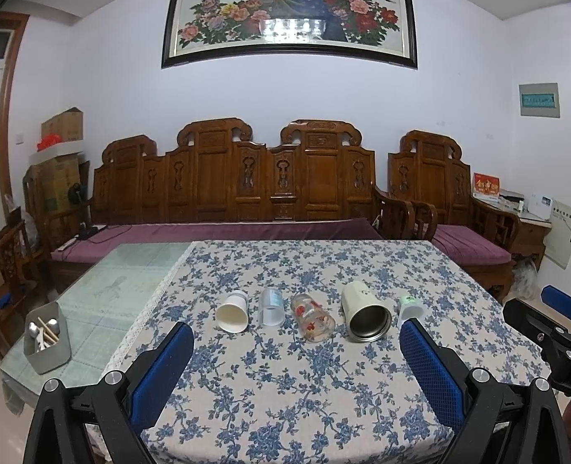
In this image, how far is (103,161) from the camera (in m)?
1.60

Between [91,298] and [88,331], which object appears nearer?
[88,331]

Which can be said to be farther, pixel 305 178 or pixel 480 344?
pixel 305 178

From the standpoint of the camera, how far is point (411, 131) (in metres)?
1.53

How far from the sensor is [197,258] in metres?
0.83

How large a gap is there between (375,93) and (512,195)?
138.4 centimetres

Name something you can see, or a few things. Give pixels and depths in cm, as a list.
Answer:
- table (256, 417): 31.4 cm
- steel cup (365, 317): 49.7 cm

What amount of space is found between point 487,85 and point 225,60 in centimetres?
208.5

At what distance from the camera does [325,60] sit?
1.43m

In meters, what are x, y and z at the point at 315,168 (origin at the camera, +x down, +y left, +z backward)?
(-0.405, -0.191, -1.597)

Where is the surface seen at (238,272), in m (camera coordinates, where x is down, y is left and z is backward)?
(0.121, 0.141, -0.758)

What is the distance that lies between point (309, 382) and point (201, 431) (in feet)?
0.66

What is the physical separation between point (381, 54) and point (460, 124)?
786mm

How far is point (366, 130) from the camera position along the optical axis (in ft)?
5.15

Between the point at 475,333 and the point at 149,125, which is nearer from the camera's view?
the point at 475,333

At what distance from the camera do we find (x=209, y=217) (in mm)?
1644

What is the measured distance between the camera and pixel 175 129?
1.59 metres

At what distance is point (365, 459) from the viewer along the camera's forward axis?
0.24m
